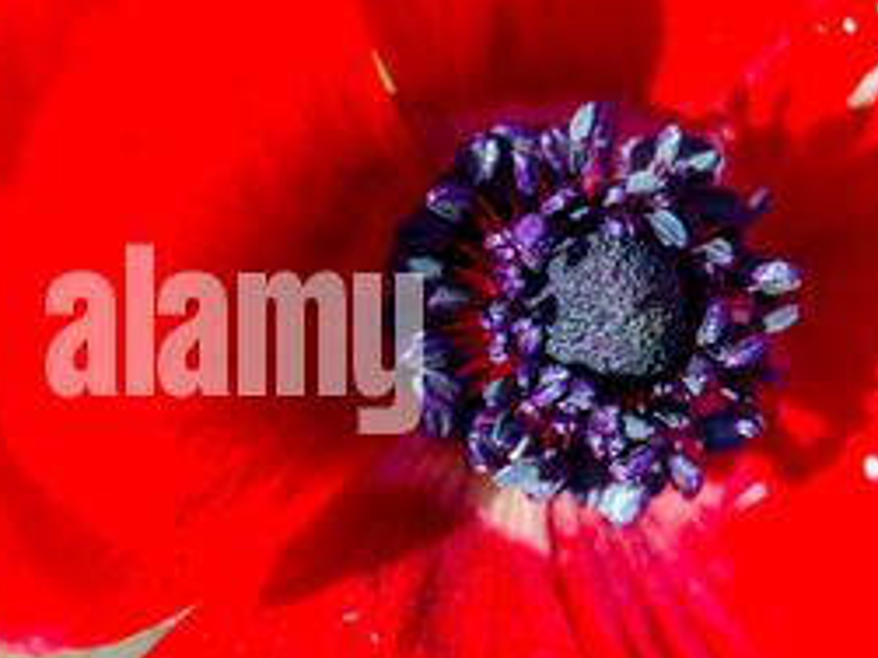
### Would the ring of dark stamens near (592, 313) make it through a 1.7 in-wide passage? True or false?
True

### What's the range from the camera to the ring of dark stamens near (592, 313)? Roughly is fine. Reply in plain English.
It's 7 in away.

